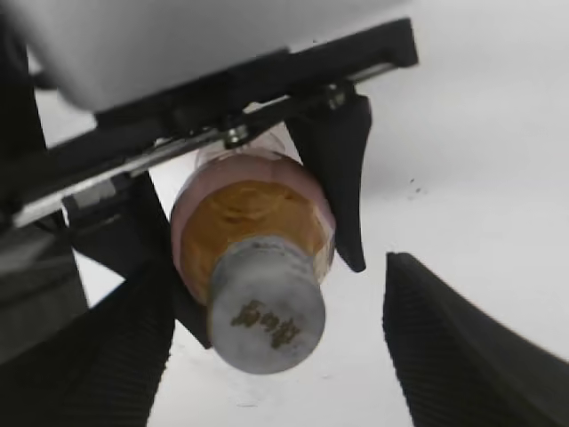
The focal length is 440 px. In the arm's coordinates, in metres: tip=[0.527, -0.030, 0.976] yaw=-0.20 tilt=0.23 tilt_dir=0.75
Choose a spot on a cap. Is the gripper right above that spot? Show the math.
Cap: pixel (267, 307)
Spot straight below the gripper: (282, 288)
Error right in the picture ~ -0.007 m
Error up in the picture ~ 0.011 m, after correcting for the viewing angle (in raw pixels, the point is below the landing spot)
Picture right, in the arm's axes = (cos(yaw), sin(yaw)) = (cos(-0.20), sin(-0.20)) = (0.980, -0.199)
Picture up, in the arm's axes = (-sin(yaw), cos(yaw)) = (0.199, 0.980)
Move = error right * picture right + error up * picture up = -0.007 * (0.980, -0.199) + 0.011 * (0.199, 0.980) = (-0.005, 0.012) m
Target = tip + move = (0.527, -0.030) + (-0.005, 0.012) = (0.522, -0.018) m
Length of the move = sqrt((-0.005)**2 + 0.012**2) = 0.013 m
Lined up (within 0.02 m)? 0.013 < 0.02, so yes
